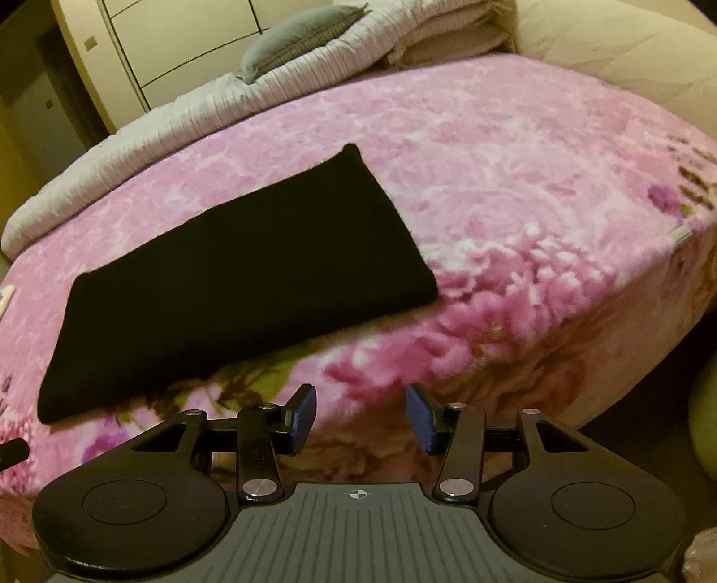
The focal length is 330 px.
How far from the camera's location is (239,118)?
28.31 inches

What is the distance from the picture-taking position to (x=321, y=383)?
0.697 feet

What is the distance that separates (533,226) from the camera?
252mm

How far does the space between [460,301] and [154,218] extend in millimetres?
545

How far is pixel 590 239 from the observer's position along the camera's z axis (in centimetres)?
23.0

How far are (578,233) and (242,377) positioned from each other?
0.991 ft

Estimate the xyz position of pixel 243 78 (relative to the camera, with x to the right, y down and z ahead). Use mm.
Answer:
(-330, -666, 760)

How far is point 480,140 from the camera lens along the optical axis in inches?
15.09

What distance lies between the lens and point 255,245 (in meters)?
0.297

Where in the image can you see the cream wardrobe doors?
(179, 35)

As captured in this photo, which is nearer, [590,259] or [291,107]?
[590,259]

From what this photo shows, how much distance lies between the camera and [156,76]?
4.636 ft

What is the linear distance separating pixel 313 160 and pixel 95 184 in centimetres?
71.9

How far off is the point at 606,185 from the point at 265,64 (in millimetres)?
824

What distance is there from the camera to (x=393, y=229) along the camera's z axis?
267 mm

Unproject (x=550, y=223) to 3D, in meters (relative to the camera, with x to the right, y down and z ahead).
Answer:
(0.175, -0.072, 0.250)

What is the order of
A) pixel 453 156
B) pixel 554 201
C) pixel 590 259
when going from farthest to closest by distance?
1. pixel 453 156
2. pixel 554 201
3. pixel 590 259

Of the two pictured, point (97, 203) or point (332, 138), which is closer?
point (332, 138)
